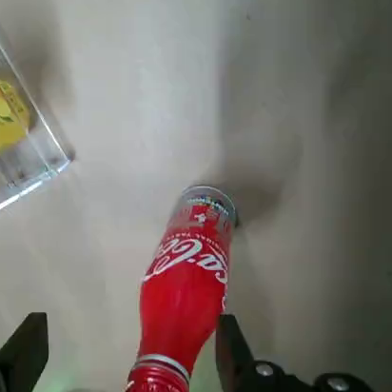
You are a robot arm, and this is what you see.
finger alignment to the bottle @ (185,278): 25 millimetres right / 4 millimetres up.
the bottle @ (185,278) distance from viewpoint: 208 millimetres.
